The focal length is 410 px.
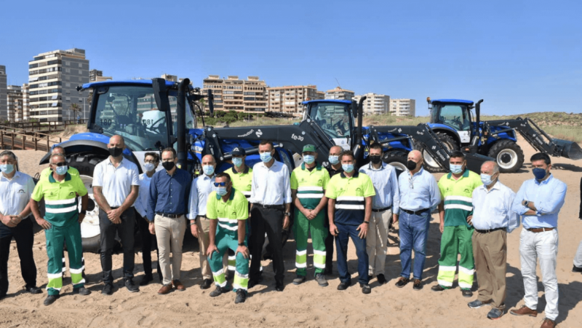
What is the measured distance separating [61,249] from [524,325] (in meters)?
4.89

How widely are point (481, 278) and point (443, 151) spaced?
6225 mm

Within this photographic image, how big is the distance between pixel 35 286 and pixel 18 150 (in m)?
16.2

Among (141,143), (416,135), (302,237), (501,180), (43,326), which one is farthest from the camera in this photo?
(501,180)

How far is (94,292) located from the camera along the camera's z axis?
472cm

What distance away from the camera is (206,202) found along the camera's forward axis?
4.79 m

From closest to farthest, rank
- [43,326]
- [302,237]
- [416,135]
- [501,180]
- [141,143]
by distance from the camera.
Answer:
1. [43,326]
2. [302,237]
3. [141,143]
4. [416,135]
5. [501,180]

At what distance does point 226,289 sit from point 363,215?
5.94ft

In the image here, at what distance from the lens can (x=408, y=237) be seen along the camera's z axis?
4965 millimetres

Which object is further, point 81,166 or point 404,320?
point 81,166

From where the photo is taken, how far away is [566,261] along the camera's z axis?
20.1 ft

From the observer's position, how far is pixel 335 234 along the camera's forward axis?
16.1 ft

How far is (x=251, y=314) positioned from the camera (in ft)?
13.8

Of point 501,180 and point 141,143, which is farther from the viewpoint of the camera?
point 501,180

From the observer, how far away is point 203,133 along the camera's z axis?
6.16 m

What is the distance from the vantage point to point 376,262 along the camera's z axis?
5145 mm

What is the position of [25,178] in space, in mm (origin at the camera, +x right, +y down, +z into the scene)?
(-2979, 168, 4633)

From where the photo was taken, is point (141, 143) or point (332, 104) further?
point (332, 104)

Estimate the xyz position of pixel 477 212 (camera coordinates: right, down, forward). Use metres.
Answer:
(1.97, 0.51, 4.36)

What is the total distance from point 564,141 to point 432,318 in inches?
509

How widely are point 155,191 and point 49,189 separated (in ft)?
3.59

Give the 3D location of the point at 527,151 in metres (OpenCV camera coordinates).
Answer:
(11.23, -0.57, 19.56)

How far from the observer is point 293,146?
20.8 feet
